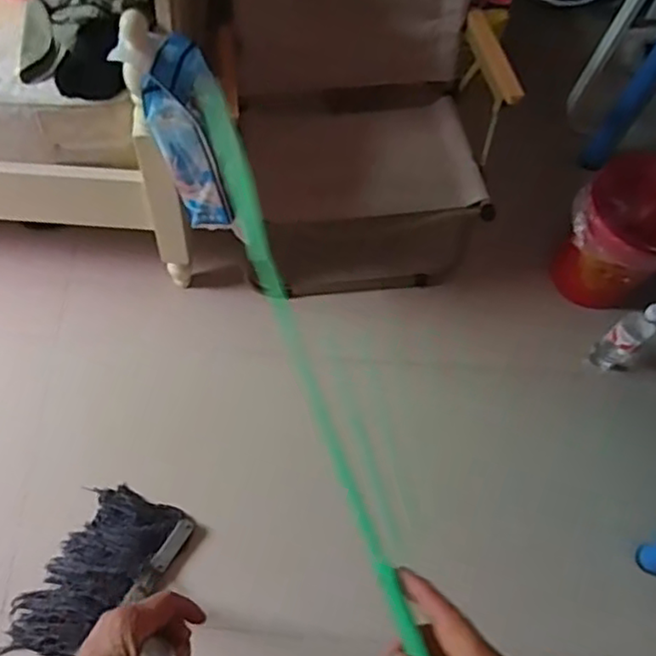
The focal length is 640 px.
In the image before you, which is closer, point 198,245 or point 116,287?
point 198,245

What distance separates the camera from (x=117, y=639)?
426 millimetres

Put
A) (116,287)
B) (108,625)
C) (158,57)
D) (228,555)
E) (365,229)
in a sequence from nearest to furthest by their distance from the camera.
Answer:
(108,625), (158,57), (228,555), (365,229), (116,287)

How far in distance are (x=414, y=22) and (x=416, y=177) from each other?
28.6 cm

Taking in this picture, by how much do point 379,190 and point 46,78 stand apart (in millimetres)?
680

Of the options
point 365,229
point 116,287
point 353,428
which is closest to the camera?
point 365,229

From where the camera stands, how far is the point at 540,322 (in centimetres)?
169.7

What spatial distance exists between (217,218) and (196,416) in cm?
65.7

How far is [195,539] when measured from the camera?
4.179ft

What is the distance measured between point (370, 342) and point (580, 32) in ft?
2.97

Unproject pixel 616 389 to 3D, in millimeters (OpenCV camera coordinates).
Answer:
(648, 148, 1542)

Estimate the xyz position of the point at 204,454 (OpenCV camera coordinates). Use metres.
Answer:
(-0.329, 0.335, 1.651)

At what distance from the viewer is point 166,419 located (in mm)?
1652

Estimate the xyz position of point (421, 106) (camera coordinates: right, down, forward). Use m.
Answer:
(0.192, -0.469, 1.486)

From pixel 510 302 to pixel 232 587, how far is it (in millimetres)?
1012

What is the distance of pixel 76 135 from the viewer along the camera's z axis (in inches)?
45.10

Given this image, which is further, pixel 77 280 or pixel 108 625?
pixel 77 280

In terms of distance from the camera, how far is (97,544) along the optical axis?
4.026 ft

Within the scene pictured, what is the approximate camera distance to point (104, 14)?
1.10 metres

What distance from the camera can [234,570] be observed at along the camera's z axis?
126.8 centimetres

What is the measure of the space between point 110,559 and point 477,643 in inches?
41.28

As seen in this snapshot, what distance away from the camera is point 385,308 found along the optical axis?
194.1cm

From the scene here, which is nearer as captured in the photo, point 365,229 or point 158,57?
point 158,57
